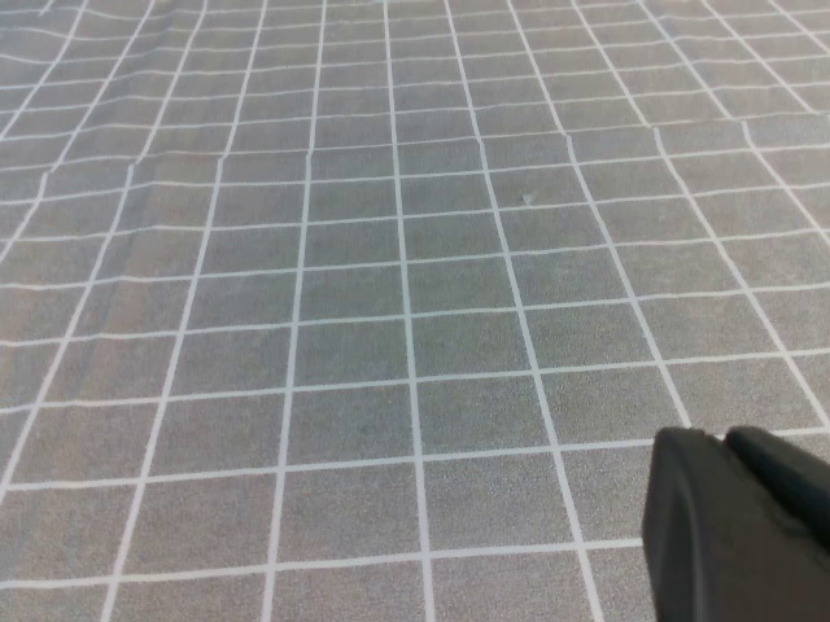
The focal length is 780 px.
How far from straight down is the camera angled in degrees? 50 degrees
